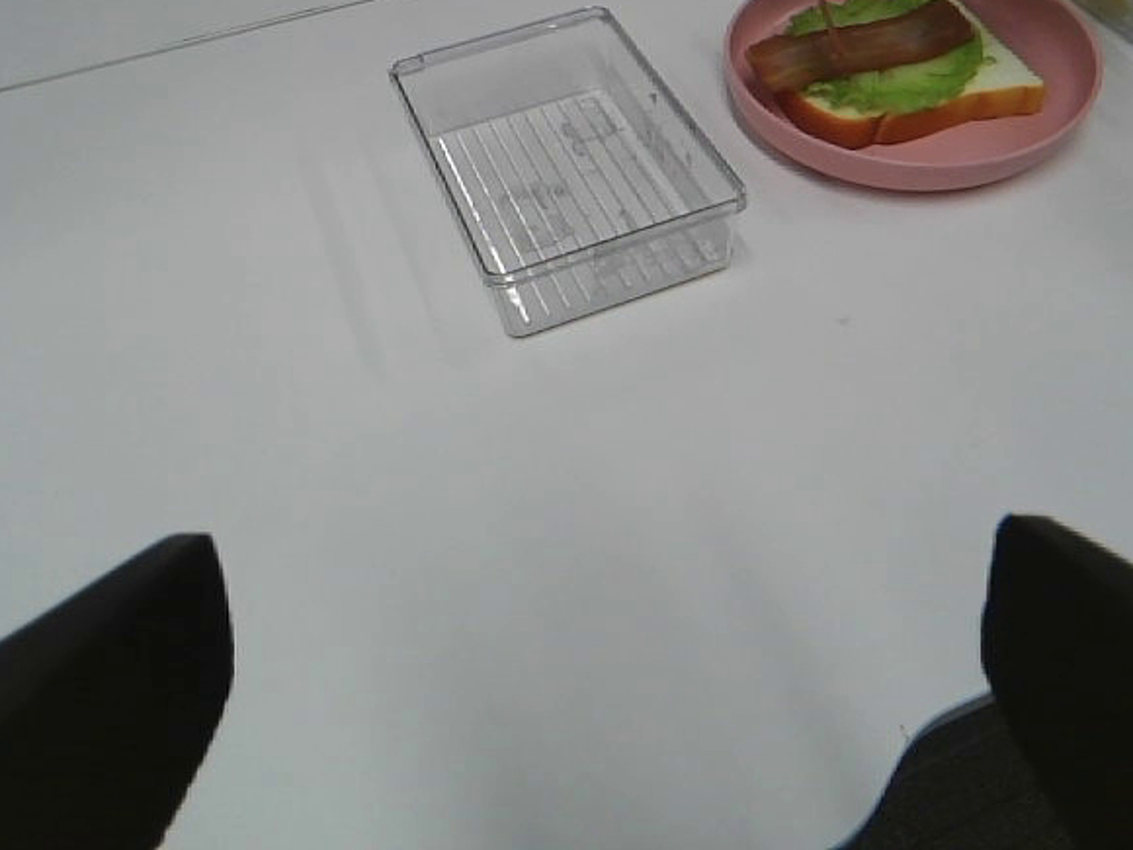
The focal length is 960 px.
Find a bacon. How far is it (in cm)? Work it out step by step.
Location: (786, 63)
Edges: (755, 70), (966, 19)
Apparent span = √((966 - 755)² + (70 - 19)²) = 217 px
Actual span ≈ 12.6 cm
Depth = focal length · actual span / apparent span = 960 · 12.6 / 217 = 55.7 cm
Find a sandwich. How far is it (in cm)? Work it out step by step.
Location: (907, 67)
Edges: (770, 91), (999, 40)
Apparent span = √((999 - 770)² + (91 - 40)²) = 235 px
Actual span ≈ 13.9 cm
Depth = focal length · actual span / apparent span = 960 · 13.9 / 235 = 56.8 cm
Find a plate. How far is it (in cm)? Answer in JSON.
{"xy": [971, 155], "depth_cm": 53.5}
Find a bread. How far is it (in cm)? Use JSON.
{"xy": [1003, 88], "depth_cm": 53.9}
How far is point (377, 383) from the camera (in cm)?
45.9
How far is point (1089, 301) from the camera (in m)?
0.468
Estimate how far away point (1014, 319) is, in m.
0.463
